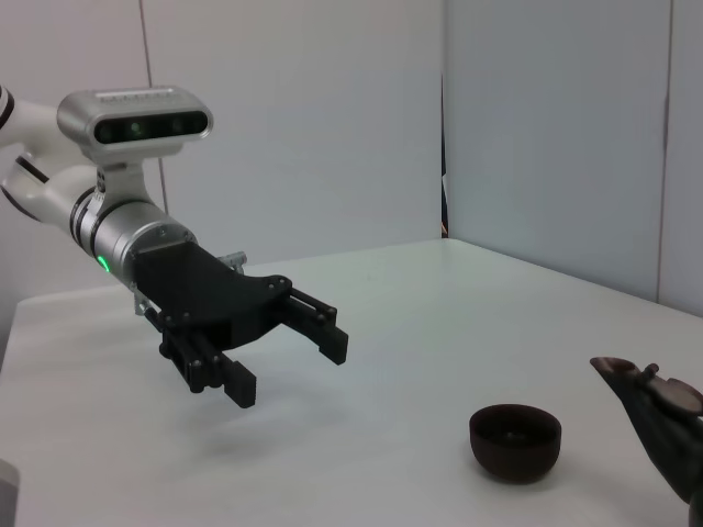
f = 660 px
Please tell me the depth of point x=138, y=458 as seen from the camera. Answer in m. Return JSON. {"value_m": 0.421}
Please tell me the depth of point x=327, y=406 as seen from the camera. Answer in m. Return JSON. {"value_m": 0.479}
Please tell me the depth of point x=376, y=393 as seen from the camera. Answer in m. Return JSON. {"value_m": 0.498}
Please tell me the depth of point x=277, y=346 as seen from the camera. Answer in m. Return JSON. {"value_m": 0.602}
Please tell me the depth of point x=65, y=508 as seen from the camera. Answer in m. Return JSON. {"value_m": 0.372}
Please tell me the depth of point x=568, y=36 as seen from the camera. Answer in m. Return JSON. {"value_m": 0.726}
